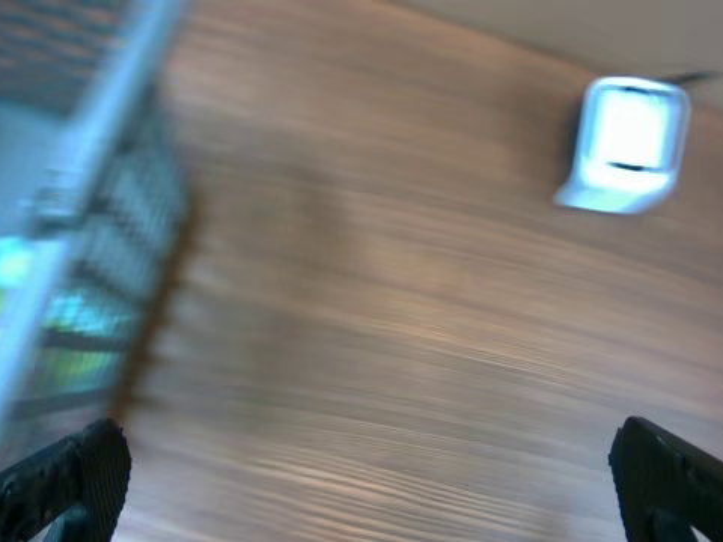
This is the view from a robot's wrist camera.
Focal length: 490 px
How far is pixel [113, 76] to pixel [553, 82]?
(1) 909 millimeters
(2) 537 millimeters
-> 2
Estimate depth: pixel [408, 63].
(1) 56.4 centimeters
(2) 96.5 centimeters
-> 1
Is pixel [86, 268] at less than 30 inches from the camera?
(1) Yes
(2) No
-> 1
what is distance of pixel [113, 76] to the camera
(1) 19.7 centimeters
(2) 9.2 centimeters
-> 1
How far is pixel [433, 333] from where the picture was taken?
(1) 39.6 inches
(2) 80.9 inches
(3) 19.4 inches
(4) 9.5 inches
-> 3
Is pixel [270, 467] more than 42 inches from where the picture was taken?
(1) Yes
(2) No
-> 2
